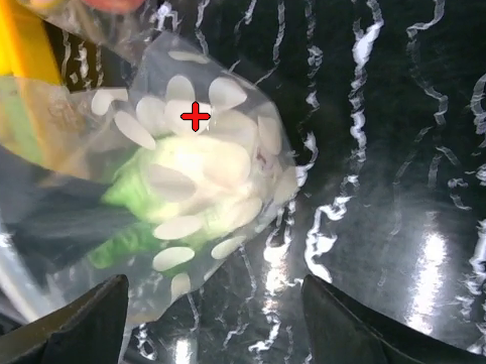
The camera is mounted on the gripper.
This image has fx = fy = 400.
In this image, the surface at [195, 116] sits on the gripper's left.
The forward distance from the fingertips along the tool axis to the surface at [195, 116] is 13 cm.
